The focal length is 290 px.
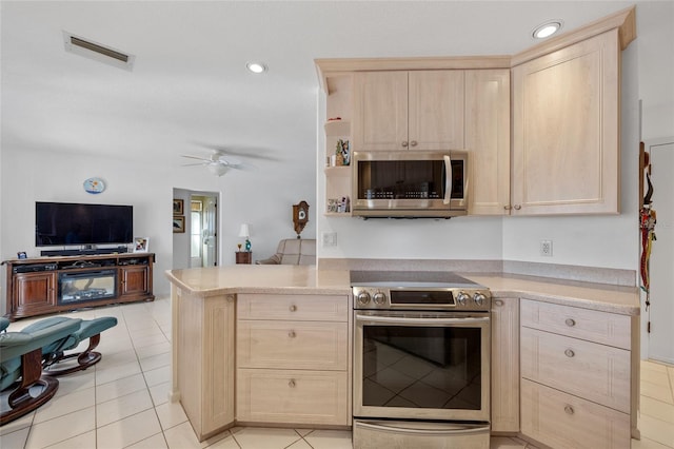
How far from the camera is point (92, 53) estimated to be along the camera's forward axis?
1.78 meters

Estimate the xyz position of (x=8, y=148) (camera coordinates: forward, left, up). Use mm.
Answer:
(3787, 4352, 1013)

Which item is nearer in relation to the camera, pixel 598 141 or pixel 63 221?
pixel 598 141

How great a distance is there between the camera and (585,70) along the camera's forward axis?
1635 millimetres

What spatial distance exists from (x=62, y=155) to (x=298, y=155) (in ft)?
11.1

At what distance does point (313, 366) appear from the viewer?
5.18 feet

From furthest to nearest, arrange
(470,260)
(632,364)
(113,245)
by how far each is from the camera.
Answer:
(113,245) > (470,260) > (632,364)

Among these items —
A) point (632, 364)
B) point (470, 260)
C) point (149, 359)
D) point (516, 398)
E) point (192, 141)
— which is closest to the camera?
point (632, 364)

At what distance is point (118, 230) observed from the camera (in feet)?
14.5

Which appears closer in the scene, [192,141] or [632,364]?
[632,364]

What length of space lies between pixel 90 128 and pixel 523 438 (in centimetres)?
463

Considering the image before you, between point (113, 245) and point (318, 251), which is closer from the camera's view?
point (318, 251)

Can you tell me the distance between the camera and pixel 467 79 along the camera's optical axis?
6.27ft

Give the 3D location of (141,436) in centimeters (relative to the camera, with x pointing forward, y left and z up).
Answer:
(161, 110, -119)

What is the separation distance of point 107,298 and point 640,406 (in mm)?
5789

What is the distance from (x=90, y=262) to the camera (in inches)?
158

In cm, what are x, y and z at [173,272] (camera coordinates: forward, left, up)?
(202, 116, -34)

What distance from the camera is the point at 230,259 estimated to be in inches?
228

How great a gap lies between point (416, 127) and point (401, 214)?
601 millimetres

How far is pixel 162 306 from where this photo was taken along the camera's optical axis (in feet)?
14.0

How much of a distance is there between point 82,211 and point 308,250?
3.49 meters

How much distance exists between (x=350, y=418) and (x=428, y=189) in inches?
56.2

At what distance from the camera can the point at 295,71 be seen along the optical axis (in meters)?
2.03
